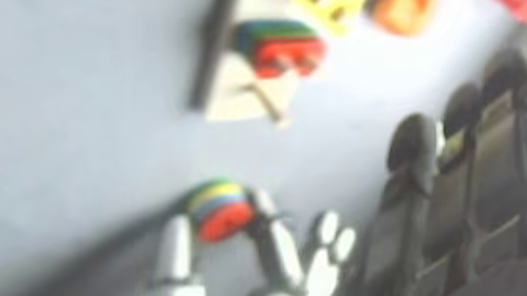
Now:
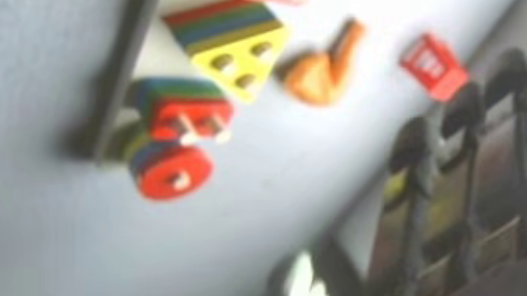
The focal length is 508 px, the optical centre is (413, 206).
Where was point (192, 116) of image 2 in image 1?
[289, 55]
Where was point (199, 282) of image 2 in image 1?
[299, 221]
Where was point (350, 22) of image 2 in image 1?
out of view
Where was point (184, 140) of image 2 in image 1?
[283, 79]
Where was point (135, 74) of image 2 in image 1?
[237, 17]
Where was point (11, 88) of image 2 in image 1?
[135, 35]
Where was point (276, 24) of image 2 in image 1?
out of view
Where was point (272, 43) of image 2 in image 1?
out of view
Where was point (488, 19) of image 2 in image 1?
out of view
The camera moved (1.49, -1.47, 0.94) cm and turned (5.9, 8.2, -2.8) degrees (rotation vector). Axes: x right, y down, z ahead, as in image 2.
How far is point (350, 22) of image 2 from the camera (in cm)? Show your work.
Match in image 1: out of view, so can't triangulate
Estimated depth ≈ 35.9 cm
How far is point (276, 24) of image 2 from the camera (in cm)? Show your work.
Match in image 1: out of view, so can't triangulate
Estimated depth ≈ 27.0 cm
